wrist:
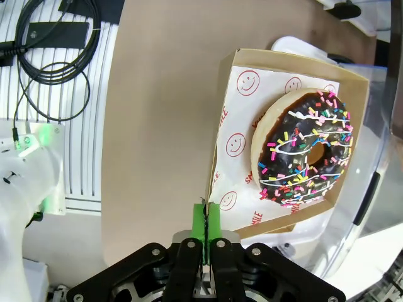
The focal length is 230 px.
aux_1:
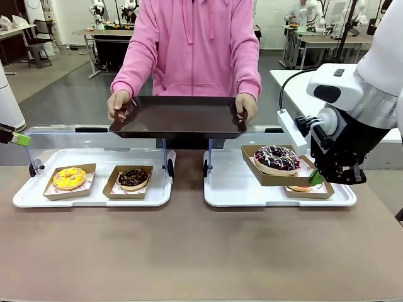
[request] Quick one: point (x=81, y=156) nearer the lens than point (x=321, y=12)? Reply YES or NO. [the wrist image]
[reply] NO
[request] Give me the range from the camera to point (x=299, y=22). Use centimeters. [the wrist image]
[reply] It's about 36.3 cm away.
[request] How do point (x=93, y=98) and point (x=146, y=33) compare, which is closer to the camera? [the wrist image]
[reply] point (x=146, y=33)
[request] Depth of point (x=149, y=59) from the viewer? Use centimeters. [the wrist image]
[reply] Close to 32.7 cm.
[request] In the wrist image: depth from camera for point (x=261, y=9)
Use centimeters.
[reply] The camera is 33.8 cm from point (x=261, y=9).
